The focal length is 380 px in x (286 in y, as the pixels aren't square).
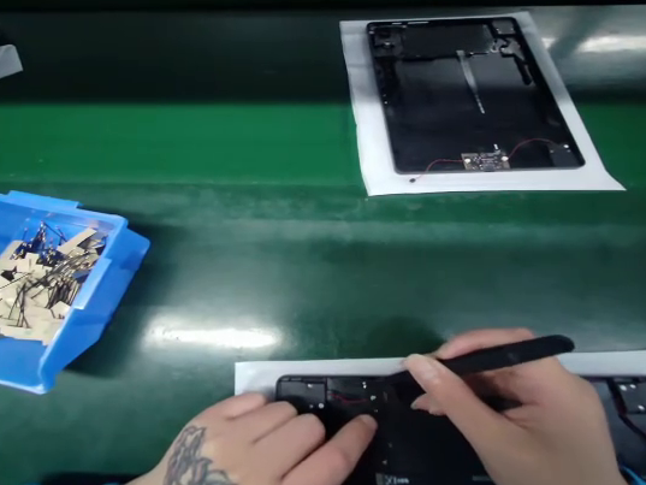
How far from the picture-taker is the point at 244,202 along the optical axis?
30.5cm

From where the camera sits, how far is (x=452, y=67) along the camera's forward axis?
36.6cm

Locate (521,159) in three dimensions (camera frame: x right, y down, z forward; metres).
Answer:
(0.169, -0.096, 0.336)

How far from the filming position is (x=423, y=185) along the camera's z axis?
318 mm

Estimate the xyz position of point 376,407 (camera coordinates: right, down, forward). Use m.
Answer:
(0.031, 0.132, 0.265)

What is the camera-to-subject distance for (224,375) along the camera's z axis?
0.874 feet

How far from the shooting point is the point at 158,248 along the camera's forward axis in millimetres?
291

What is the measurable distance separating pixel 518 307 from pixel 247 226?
0.684ft

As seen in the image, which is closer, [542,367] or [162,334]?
[542,367]

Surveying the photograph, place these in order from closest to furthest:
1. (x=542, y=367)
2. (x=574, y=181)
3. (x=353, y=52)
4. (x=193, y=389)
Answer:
1. (x=542, y=367)
2. (x=193, y=389)
3. (x=574, y=181)
4. (x=353, y=52)

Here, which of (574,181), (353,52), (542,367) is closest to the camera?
(542,367)

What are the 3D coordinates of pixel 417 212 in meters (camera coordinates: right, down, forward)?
(0.074, -0.034, 0.311)

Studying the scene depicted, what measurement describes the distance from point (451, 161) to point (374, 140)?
0.070 metres

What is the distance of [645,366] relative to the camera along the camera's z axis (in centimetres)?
28.3

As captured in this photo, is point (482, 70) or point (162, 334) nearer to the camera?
point (162, 334)

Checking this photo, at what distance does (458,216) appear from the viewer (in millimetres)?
312

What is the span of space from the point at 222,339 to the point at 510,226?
0.242 meters

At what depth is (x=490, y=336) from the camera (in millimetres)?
211

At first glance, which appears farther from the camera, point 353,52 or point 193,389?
point 353,52

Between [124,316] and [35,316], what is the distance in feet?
0.187

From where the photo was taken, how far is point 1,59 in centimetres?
33.6

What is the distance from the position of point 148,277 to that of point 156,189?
0.096 m

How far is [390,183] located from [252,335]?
187 millimetres
